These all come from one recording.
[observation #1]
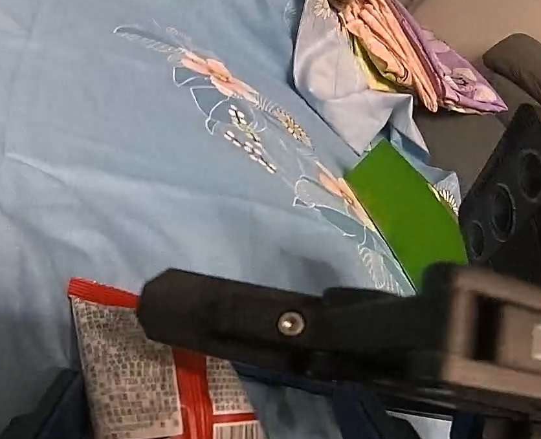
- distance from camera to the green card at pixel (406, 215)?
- It's about 39 centimetres away.
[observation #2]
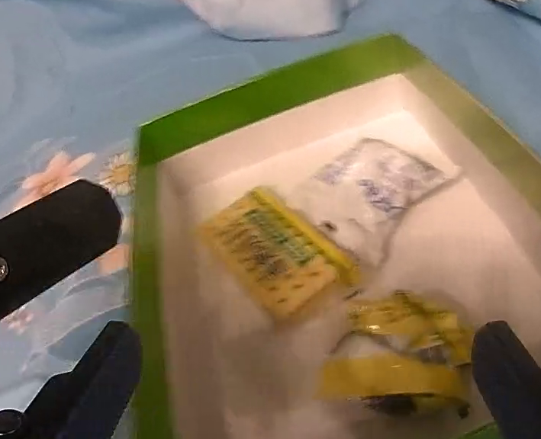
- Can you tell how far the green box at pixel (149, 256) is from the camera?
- About 25 centimetres from the camera.
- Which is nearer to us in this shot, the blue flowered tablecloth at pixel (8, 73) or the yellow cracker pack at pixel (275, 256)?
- Pretty sure it's the yellow cracker pack.
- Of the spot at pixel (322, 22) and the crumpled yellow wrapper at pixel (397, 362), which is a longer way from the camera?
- The spot at pixel (322, 22) is farther.
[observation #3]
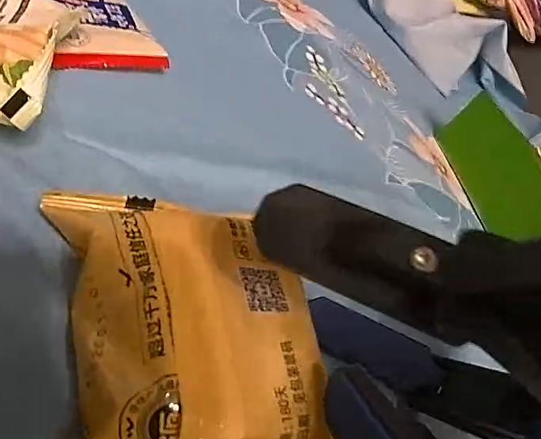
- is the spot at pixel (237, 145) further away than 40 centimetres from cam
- no
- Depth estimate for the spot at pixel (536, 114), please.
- Roughly 75 centimetres from the viewpoint.
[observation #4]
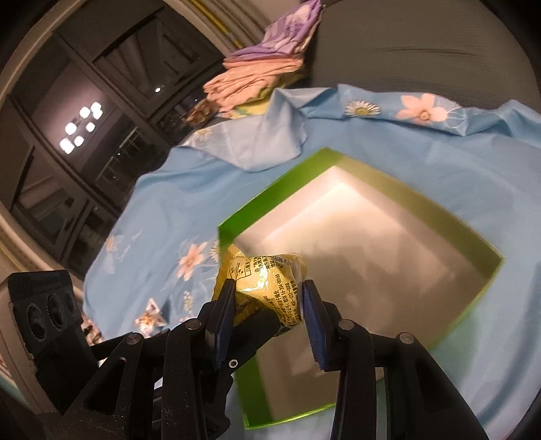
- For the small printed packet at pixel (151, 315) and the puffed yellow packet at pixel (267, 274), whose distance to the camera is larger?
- It would be the small printed packet.
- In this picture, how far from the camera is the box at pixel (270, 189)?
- That's 29 centimetres.
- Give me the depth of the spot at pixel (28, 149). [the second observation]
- Its depth is about 54 centimetres.
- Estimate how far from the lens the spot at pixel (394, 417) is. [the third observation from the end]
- Looks like 20 centimetres.
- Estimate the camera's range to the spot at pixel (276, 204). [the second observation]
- Roughly 30 centimetres.
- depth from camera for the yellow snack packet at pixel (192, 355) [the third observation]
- That's 10 centimetres.
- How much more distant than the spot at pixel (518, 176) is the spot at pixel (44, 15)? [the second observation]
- The gap is 36 centimetres.
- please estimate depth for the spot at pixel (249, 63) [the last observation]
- The spot at pixel (249, 63) sits about 49 centimetres away.
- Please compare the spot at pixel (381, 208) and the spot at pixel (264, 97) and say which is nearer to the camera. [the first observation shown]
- That would be the spot at pixel (381, 208).
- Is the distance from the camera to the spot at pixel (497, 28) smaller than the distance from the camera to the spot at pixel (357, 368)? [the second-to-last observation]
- no
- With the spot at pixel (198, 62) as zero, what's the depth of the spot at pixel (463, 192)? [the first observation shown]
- The spot at pixel (463, 192) sits 34 centimetres further back.
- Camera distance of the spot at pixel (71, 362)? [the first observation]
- Maybe 10 centimetres.
